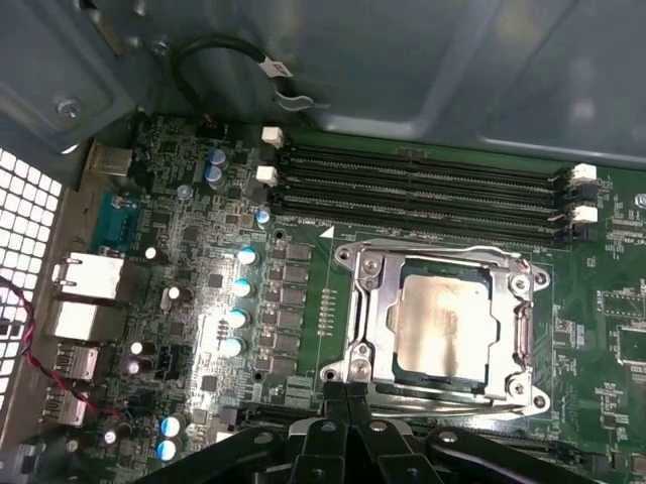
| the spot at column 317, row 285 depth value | 188 mm |
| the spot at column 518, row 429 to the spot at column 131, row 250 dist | 194 mm |
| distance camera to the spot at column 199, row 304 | 186 mm |
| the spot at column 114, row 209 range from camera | 186 mm |
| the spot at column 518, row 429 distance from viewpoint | 175 mm |
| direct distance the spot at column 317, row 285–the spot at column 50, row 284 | 109 mm |
